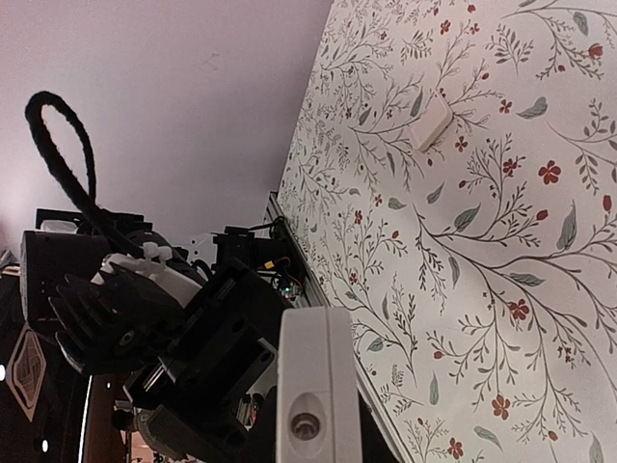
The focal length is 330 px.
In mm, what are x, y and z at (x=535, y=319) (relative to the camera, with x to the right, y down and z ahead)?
(151, 60, 179)

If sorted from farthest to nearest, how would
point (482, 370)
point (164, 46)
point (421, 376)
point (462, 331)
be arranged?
point (164, 46) → point (421, 376) → point (462, 331) → point (482, 370)

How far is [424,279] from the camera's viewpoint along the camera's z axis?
0.952ft

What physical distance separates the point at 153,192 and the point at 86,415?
4.967 meters

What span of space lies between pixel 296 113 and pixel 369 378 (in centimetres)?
57.9

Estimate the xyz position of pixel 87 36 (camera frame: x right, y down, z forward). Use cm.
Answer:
(-46.2, -40.3, 49.1)

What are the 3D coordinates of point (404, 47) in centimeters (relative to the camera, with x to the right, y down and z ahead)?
(11.3, -21.9, 34.2)

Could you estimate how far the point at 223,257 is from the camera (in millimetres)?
557

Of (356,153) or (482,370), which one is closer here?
(482,370)

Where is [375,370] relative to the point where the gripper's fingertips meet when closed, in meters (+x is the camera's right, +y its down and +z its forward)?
(0.072, 0.103, 0.246)

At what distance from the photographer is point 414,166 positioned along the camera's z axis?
0.319 metres

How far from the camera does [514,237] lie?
20.4 centimetres

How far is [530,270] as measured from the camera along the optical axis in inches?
7.41

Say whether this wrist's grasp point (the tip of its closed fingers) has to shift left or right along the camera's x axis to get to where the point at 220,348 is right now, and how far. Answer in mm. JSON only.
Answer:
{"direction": "left", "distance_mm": 47}

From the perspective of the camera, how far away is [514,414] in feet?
0.577

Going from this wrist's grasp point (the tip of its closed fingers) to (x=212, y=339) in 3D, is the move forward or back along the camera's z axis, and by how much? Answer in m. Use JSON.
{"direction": "forward", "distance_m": 0.057}

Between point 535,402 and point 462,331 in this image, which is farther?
point 462,331

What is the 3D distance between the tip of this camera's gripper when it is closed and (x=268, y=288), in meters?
0.071

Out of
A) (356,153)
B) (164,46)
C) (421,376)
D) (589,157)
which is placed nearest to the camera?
(589,157)

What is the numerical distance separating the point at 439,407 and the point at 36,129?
0.330 metres

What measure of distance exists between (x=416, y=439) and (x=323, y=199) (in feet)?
1.203

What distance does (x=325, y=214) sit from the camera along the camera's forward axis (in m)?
0.506

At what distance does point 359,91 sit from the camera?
439 mm

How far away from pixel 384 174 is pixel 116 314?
1.079ft

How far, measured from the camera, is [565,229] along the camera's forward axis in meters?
0.166

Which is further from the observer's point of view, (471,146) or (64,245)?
(471,146)

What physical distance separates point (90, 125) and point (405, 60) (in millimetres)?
645
